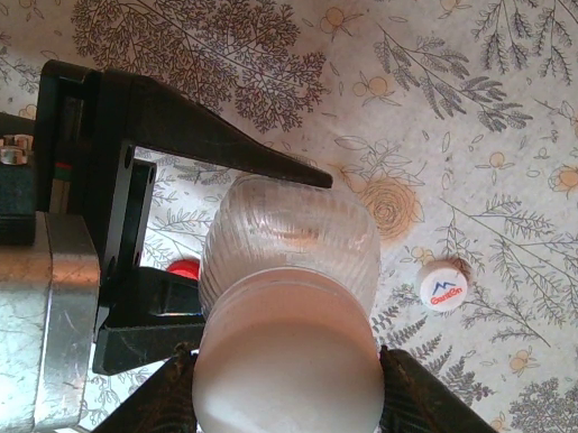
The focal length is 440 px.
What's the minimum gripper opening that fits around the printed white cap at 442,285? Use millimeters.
Best guess: 32 millimeters.
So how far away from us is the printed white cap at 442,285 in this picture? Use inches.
About 11.1 inches from the camera.
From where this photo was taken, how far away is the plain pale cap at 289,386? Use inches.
It's roughly 3.3 inches from the lens.
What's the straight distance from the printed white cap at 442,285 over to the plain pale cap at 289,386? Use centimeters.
It's about 22.4 centimeters.
